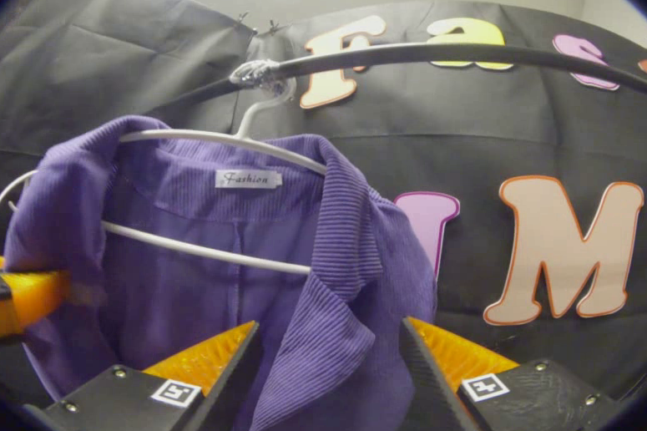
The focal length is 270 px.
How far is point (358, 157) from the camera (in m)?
0.573
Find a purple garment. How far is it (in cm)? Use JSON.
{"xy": [157, 296], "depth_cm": 14.3}
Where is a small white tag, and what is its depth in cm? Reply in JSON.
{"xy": [231, 178], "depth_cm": 18.5}
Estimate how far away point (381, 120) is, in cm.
56.0
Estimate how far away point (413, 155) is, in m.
0.512
